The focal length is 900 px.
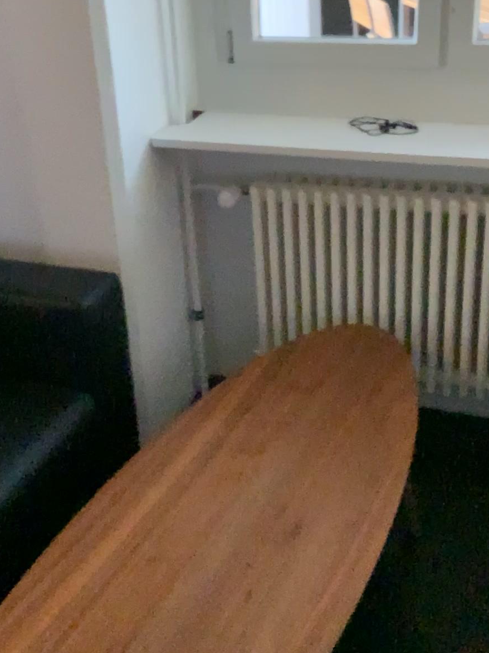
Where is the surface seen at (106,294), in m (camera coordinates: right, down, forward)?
(-0.34, -0.08, 2.18)

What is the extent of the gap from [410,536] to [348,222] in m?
0.84

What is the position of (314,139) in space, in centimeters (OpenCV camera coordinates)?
(18, -48, 228)

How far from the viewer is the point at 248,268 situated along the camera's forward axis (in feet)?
8.81

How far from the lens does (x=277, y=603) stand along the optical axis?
155 cm

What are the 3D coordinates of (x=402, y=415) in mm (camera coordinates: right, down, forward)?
(359, 200, 2046)

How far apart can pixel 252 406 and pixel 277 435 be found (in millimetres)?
132

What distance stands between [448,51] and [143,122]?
0.84m

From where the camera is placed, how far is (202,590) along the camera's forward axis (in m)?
1.59

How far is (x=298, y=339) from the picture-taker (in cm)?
248

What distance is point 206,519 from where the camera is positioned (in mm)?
1764

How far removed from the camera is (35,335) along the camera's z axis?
6.99 ft

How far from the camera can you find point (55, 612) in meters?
1.56

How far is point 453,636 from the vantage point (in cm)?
198

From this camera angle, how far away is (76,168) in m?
2.28

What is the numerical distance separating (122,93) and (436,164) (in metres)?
0.81

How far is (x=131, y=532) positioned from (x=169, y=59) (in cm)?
130
